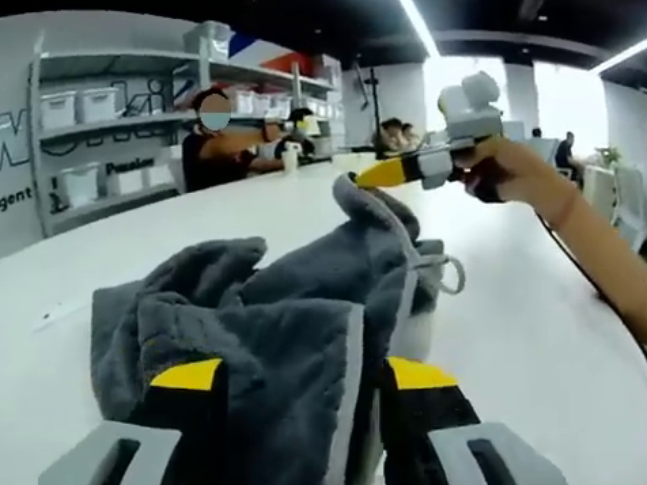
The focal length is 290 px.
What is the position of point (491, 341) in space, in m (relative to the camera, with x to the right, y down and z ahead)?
(0.136, 0.079, 0.193)

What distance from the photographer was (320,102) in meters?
3.943

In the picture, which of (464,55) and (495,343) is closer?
(495,343)

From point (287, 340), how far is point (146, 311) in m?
0.082

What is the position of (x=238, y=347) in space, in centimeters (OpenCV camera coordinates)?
(-4.7, 5.9, 15.0)

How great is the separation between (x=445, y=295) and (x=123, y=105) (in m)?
2.918

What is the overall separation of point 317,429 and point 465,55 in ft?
22.087

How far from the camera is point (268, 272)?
0.219 m

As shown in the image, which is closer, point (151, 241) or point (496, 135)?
point (496, 135)

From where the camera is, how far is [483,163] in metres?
0.275

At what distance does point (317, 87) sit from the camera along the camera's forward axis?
4.136m

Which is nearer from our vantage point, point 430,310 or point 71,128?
point 430,310

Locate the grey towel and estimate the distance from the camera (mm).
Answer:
[269, 318], 159 mm

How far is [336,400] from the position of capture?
104 mm

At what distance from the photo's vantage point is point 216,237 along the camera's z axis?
0.484 metres

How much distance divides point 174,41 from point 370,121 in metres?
4.008

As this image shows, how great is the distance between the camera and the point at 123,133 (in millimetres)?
2038

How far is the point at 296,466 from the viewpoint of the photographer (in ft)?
0.273
